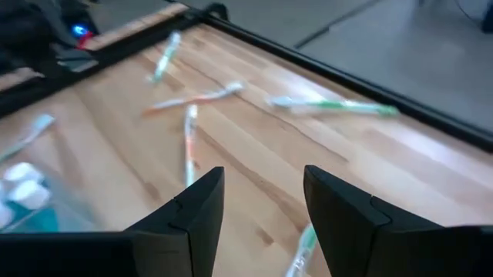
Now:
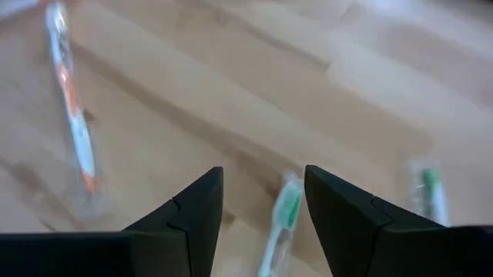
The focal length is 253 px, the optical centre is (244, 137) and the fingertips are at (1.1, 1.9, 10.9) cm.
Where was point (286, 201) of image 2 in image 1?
[308, 233]
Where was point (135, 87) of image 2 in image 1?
[227, 154]
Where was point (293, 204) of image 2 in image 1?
[312, 234]
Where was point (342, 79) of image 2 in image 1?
[357, 171]
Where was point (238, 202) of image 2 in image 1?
[277, 232]
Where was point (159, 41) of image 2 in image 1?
[245, 133]
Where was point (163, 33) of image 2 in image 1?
[249, 129]
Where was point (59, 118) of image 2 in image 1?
[179, 162]
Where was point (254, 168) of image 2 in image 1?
[291, 212]
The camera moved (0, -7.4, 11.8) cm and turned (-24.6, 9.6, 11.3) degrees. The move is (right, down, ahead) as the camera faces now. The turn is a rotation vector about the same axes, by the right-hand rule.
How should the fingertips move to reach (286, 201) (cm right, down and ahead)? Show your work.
Match in image 1: (308, 233)
Lens distortion: small
Without the rotation = (308, 233) rotated by (24.6, -9.6, -11.3) degrees = (267, 110)
Parallax in y = 110 − 201 = -91 px
Pixels from centre = 110 − 137 = -27 px
Depth = (focal length × move down − pixels from centre × move ahead) / parallax = (253 × (-7.4) − (-27) × 11.8) / (-91) = (-1872.2 − (-318.6)) / (-91) = -1553.6 / (-91) = 17.1 cm
Right of the camera = (x − centre x) × depth / focal length = (286 − 244) × 17.1 / 253 = 2.8 cm
Down from the camera = (y − centre y) × depth / focal length = (201 − 137) × 17.1 / 253 = 4.3 cm
From the fingertips = (right, down, depth) − fingertips = (2.8, 4.3, 17.1) − (1.1, 1.9, 10.9) = (1.7, 2.4, 6.2) cm
If I closed now, would that point be between the fingertips? no
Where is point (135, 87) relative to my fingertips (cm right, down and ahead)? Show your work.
Match in image 1: (227, 154)
Lens distortion: small
Without the rotation = (227, 154) rotated by (24.6, -9.6, -11.3) degrees = (173, 49)
Parallax in x = 173 − 135 = 38 px
Pixels from centre = 173 − 244 = -71 px
Depth = (focal length × move right − pixels from centre × move ahead) / parallax = (253 × 0 − (-71) × 11.8) / 38 = (0 − (-837.8)) / 38 = 837.8 / 38 = 22.0 cm
Right of the camera ≈ -9.7 cm
Down from the camera ≈ -4.4 cm
From the fingertips = (right, down, depth) − fingertips = (-9.7, -4.4, 22.0) − (1.1, 1.9, 10.9) = (-10.8, -6.3, 11.1) cm
If I closed now, would that point be between the fingertips? no
